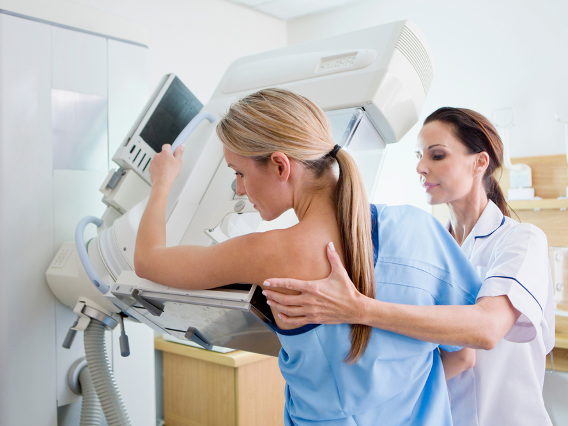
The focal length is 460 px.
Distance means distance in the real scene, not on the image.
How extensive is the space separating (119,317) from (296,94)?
0.86m

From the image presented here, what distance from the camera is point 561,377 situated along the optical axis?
2134mm

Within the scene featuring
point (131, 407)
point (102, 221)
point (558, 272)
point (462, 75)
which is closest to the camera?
point (102, 221)

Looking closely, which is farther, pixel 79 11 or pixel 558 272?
pixel 558 272

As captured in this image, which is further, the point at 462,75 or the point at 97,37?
the point at 462,75

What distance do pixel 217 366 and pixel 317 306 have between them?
151 cm

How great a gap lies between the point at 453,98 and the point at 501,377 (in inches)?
79.2

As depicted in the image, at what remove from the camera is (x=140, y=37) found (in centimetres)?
176

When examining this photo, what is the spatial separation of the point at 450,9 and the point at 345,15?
2.43 ft

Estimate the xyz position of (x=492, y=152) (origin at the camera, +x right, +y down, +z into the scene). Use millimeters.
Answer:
(541, -157, 1183)

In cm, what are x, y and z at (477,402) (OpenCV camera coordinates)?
(43, 42, 102)

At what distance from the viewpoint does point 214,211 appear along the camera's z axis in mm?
1179

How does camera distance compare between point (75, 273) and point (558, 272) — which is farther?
point (558, 272)

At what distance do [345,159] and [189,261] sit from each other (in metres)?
0.34

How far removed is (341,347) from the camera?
2.56ft

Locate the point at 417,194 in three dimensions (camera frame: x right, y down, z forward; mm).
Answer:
(828, -115, 2841)

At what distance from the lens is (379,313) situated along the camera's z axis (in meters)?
0.76

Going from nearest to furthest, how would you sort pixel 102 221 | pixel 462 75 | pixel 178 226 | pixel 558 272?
pixel 178 226 < pixel 102 221 < pixel 558 272 < pixel 462 75

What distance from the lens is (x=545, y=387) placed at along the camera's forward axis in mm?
2197

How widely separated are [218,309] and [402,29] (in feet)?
2.74

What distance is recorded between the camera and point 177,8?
2705mm

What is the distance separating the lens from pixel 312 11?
128 inches

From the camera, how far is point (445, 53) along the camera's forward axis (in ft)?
8.85
